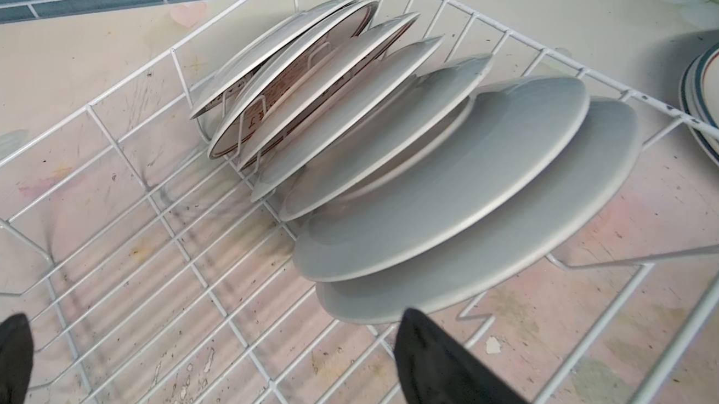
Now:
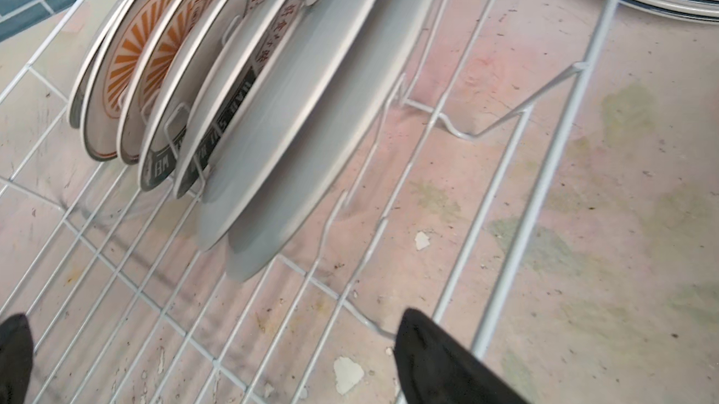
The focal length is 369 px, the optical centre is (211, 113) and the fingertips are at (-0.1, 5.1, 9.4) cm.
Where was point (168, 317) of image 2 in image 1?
[233, 324]
